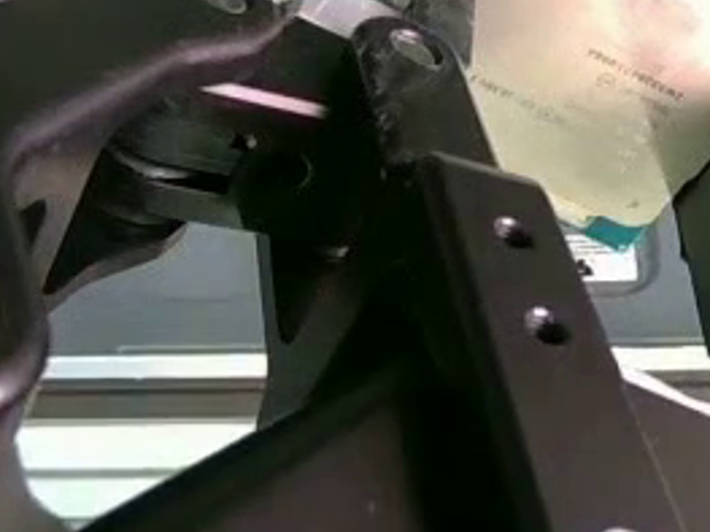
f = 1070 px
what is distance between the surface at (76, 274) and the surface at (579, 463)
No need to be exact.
Looks like 5 cm.
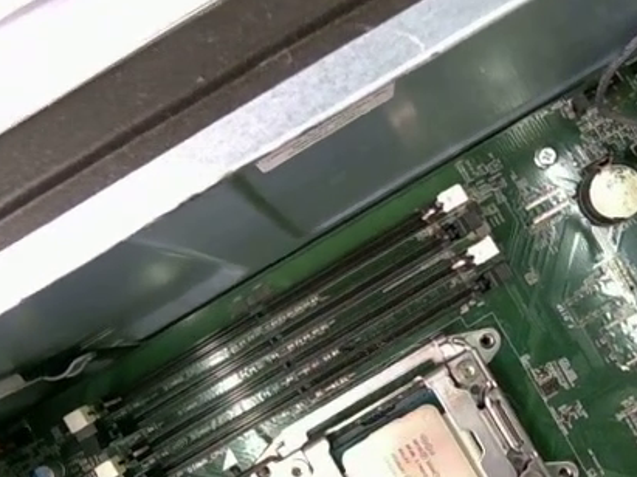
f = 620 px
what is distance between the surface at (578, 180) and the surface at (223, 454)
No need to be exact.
Looks like 16 cm.
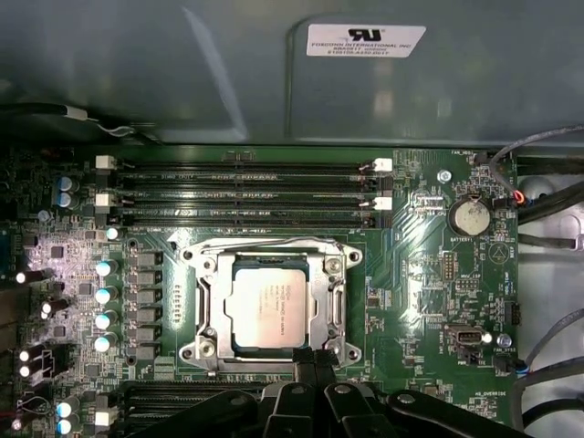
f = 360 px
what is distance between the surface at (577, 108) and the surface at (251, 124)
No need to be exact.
Looks like 14 cm.
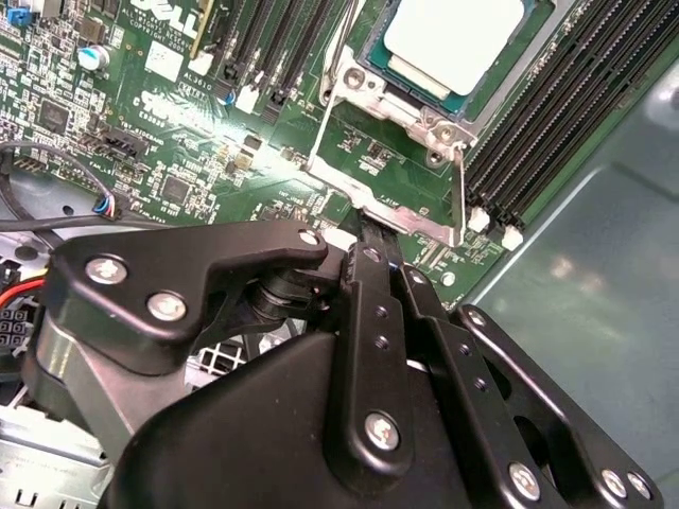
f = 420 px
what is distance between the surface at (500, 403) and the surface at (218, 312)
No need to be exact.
Looks like 6 cm.
